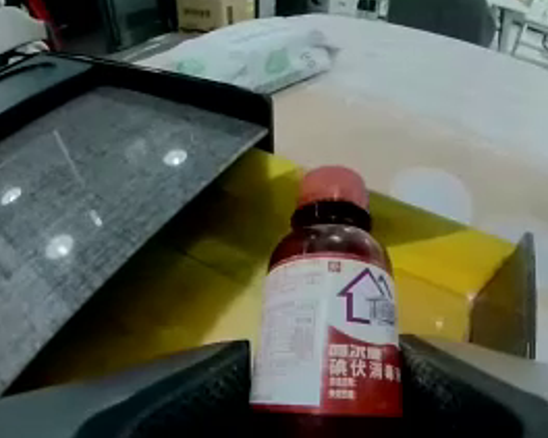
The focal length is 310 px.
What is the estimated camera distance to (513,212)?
20.0 cm

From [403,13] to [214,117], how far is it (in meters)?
1.358

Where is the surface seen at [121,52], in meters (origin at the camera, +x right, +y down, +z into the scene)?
(-1.643, -1.692, 2.911)

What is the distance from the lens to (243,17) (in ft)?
9.964

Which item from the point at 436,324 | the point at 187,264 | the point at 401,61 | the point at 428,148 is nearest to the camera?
the point at 436,324

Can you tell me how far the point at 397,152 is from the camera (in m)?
0.257

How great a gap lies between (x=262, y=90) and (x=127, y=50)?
3.452 metres

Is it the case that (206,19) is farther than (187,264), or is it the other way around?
(206,19)

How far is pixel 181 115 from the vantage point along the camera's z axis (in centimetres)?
17.8

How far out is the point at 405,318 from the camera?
153 millimetres

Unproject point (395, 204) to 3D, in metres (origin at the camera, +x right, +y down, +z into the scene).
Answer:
(0.060, -0.007, 0.148)

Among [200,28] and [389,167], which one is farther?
[200,28]

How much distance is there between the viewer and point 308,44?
1.131ft

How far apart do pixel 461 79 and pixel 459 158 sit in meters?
0.224

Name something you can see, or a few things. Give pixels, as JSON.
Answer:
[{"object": "bottle", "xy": [329, 324]}]

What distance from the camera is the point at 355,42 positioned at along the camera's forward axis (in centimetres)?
49.4

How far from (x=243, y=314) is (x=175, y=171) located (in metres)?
0.078

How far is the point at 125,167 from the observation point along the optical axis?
5.79 inches
